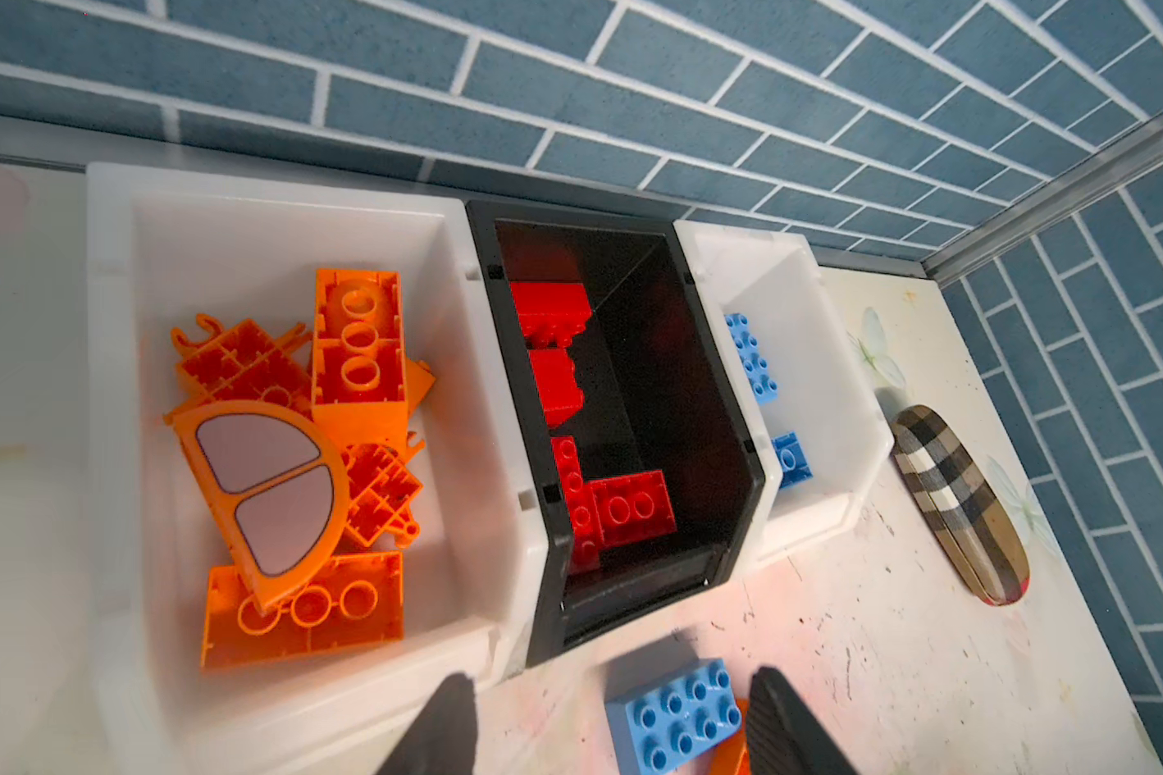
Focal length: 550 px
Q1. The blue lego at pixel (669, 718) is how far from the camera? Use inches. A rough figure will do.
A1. 10

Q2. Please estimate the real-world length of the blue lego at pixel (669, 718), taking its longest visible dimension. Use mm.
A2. 66

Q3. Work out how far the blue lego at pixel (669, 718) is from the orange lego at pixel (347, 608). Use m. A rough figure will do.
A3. 0.15

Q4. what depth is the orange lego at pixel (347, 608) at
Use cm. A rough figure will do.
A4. 21

